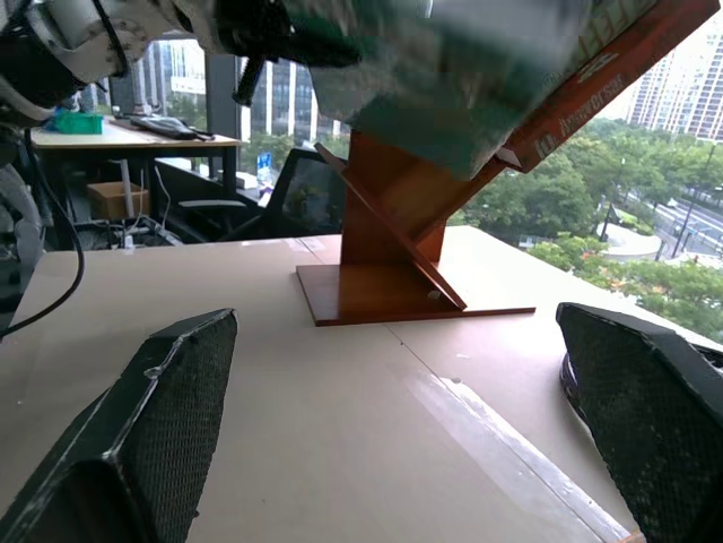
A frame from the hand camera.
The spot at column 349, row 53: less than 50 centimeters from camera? yes
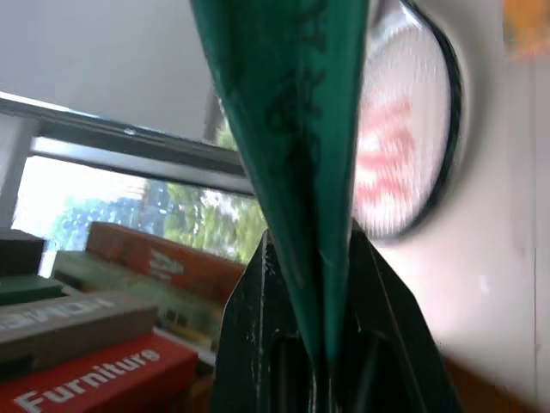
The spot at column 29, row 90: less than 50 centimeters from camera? no
